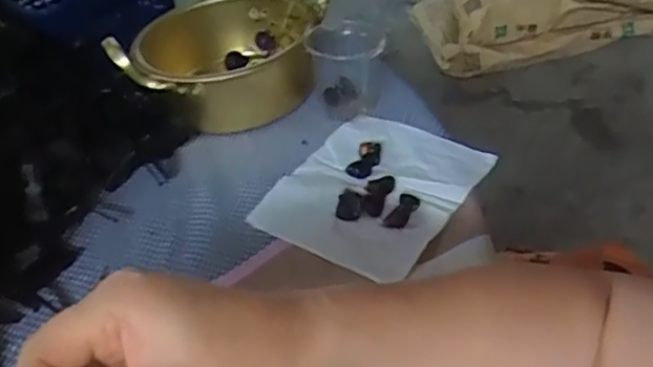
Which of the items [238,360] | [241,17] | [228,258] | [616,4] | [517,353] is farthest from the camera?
[616,4]

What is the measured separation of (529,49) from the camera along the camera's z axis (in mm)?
2339

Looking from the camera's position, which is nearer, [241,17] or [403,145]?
[403,145]

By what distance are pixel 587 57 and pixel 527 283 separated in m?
2.15

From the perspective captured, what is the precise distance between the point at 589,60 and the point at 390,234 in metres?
2.07

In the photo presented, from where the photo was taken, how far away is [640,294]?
335mm

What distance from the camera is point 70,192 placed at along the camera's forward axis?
502 mm

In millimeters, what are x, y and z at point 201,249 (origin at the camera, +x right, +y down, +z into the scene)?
(-96, 50, 478)

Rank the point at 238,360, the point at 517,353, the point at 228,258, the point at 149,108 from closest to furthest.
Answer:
the point at 238,360, the point at 517,353, the point at 228,258, the point at 149,108

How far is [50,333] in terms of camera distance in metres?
0.22

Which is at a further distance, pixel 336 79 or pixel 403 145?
pixel 336 79

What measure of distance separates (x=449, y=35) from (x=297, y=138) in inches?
68.72

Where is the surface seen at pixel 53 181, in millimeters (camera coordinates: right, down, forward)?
(-216, -1, 493)

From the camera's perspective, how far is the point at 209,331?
0.22 meters

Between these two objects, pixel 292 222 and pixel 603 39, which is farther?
pixel 603 39

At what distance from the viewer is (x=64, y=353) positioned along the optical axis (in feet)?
0.72

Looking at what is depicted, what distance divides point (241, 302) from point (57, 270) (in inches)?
11.78

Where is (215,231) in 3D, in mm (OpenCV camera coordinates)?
(-87, 37, 487)

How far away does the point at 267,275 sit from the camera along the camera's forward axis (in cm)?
44.6

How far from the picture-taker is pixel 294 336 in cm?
23.9

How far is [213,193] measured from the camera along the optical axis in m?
0.52

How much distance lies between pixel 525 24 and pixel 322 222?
208.9 centimetres

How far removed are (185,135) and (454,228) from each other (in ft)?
0.86
